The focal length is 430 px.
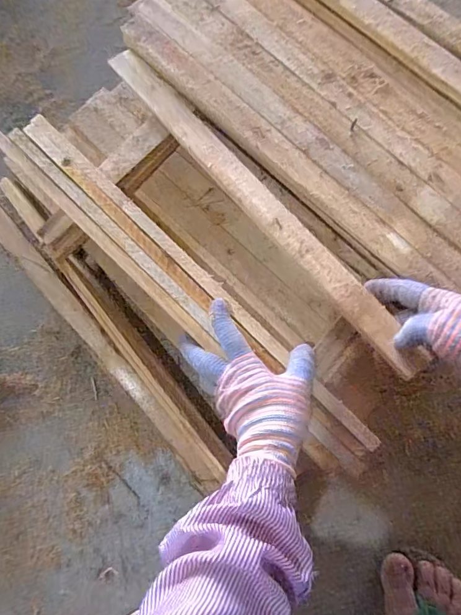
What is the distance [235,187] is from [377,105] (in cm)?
19.1

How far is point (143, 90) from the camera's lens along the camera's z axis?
523mm

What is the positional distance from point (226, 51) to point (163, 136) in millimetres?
127

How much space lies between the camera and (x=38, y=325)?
1.857ft

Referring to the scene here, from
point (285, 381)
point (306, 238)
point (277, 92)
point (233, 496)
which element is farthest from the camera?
point (277, 92)

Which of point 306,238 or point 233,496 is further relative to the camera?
point 306,238

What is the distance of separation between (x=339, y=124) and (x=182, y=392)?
1.152ft

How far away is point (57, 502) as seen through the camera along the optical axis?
517mm

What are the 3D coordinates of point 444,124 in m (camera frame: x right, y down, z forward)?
(0.241, -0.206, 0.487)

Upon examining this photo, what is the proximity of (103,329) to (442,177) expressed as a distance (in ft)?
1.349

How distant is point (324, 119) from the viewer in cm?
48.9

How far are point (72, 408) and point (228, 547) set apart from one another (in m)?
0.316

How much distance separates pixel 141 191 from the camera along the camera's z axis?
537mm

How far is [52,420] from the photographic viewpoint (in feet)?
1.752

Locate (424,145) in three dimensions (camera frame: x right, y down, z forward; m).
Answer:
(0.214, -0.179, 0.479)

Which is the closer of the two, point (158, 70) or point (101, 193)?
point (101, 193)

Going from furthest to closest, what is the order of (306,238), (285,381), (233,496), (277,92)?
(277,92) > (306,238) > (285,381) > (233,496)

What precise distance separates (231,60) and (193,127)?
9.8 centimetres

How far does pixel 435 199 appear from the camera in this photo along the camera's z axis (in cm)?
46.4

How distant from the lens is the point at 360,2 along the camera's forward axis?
0.531m

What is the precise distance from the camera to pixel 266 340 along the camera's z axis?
17.00 inches

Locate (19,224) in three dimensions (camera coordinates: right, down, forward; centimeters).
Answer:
(-26.6, -10.5, 54.6)

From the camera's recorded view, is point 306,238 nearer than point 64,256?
Yes
